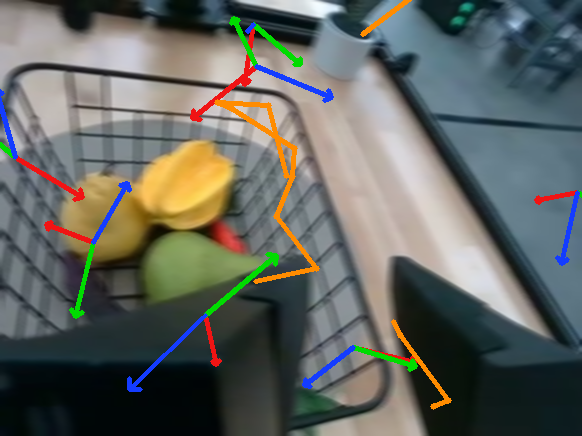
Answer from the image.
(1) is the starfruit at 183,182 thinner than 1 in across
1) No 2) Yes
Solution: 1) No
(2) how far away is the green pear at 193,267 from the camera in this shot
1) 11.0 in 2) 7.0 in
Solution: 1) 11.0 in
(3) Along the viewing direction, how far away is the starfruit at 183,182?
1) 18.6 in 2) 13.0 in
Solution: 2) 13.0 in
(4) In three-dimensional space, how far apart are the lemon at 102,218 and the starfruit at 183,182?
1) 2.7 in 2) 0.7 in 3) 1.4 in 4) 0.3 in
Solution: 1) 2.7 in
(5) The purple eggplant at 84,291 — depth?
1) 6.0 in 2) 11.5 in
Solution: 2) 11.5 in
